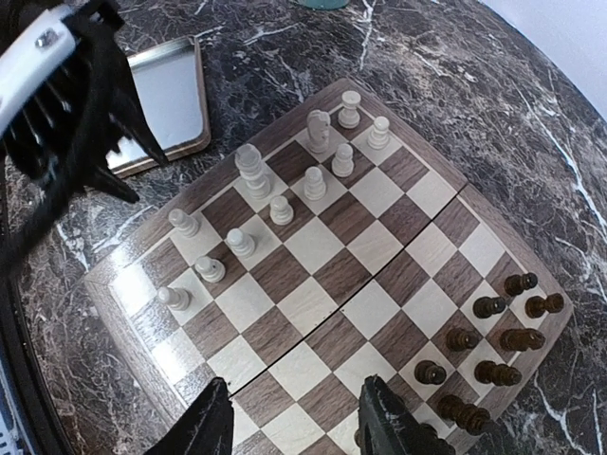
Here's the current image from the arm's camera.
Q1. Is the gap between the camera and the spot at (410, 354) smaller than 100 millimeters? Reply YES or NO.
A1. NO

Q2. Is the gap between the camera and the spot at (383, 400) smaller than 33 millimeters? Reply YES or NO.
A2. NO

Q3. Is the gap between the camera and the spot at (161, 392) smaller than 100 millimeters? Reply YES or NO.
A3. NO

